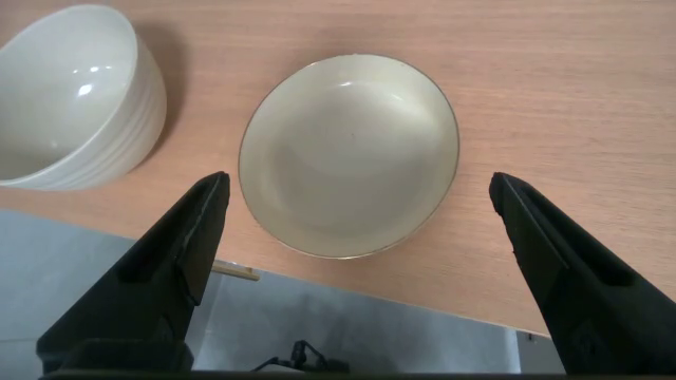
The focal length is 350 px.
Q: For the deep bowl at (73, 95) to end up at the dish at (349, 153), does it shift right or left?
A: Right
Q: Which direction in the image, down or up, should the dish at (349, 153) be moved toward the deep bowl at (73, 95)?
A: Up
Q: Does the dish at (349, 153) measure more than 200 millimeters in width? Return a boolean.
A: False
